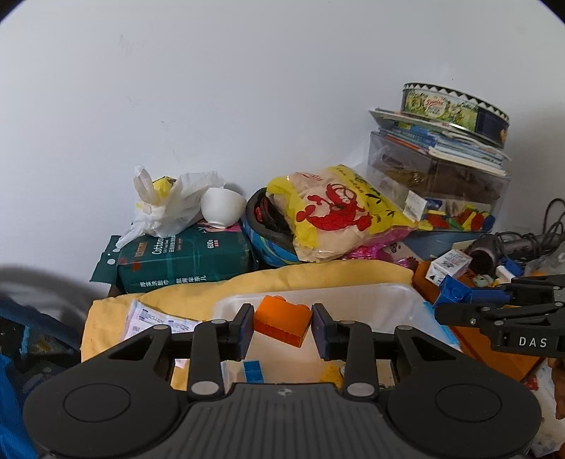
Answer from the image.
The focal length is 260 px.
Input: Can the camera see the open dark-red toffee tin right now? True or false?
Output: False
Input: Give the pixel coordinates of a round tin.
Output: (x=455, y=109)
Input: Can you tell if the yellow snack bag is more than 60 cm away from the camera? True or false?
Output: False
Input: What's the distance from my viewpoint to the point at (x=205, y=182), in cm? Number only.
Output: 49.5
